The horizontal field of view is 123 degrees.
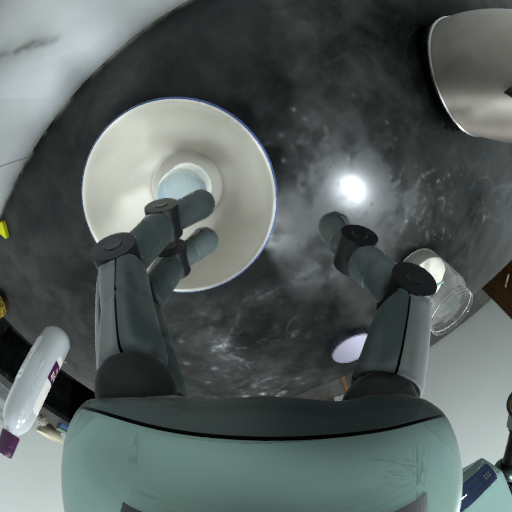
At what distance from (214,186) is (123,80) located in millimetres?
142

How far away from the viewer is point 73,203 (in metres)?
0.208

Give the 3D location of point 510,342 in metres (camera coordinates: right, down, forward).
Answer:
(2.403, 0.817, 1.214)

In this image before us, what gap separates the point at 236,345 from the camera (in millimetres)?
333

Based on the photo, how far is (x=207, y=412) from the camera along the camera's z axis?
3.2 cm

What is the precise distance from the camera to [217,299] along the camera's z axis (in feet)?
0.940

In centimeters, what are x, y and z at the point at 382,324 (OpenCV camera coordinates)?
(3.9, 2.1, 6.4)

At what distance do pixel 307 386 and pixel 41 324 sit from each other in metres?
0.523

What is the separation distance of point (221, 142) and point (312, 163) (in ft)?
0.297

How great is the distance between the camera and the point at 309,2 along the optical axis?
12.8cm

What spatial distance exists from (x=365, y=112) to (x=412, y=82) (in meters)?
0.077

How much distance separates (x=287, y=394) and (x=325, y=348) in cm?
15.8

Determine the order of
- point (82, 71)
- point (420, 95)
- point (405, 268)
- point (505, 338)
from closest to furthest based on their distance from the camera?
point (405, 268) → point (82, 71) → point (420, 95) → point (505, 338)

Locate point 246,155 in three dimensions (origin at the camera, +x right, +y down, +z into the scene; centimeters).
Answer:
(-0.7, -7.7, 17.1)

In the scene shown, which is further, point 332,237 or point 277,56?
point 277,56

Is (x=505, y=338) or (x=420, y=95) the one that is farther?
(x=505, y=338)

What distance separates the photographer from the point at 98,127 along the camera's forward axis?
17.4 centimetres

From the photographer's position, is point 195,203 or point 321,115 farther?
point 321,115

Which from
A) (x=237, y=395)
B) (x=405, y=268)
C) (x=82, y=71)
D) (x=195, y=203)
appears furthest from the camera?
(x=237, y=395)

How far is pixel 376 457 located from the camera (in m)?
0.023

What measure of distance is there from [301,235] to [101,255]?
0.210 metres

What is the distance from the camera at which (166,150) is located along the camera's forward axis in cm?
18.5

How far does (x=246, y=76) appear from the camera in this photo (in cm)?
16.9
